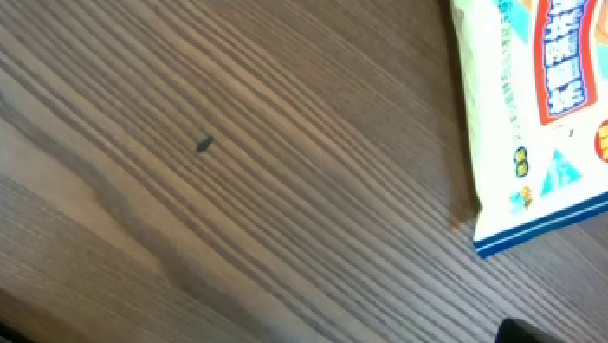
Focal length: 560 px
Q: What's the 3D distance pixel (383, 238) to pixel (439, 278) in inches? Answer in JSON.
A: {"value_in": 2}
Q: Find the depth of pixel (122, 317). [inches] Answer in JSON.
A: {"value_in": 14}
Q: depth from camera for pixel (82, 239)
[inches] Answer in JSON.
A: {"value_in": 13}
Q: Depth to pixel (439, 278), please. [inches] Answer in JSON.
A: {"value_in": 16}
Q: distance from camera to pixel (78, 336) in inches? Answer in JSON.
A: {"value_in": 14}
Q: Guess how far pixel (284, 186) is from the lens. [inches] Answer in JSON.
A: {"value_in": 14}
Q: Less than 19 inches from the camera: is that where pixel (383, 238) is? Answer in JSON.
A: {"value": true}
